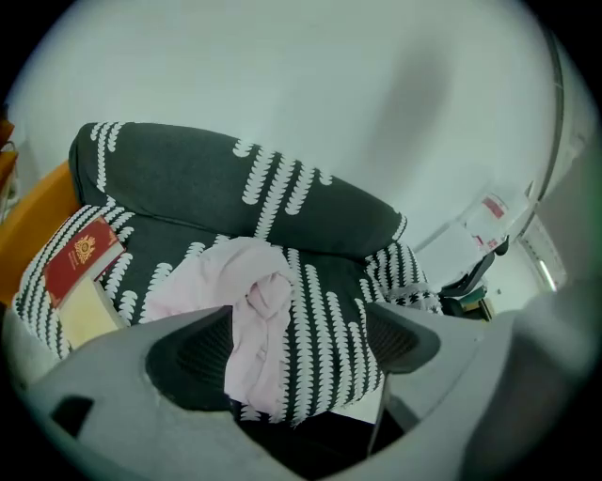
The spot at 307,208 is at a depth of 463 millimeters.
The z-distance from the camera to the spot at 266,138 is 362 millimeters.
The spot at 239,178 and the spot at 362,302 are 618 millimeters apart.
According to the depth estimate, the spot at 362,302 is 512 millimeters from the camera.
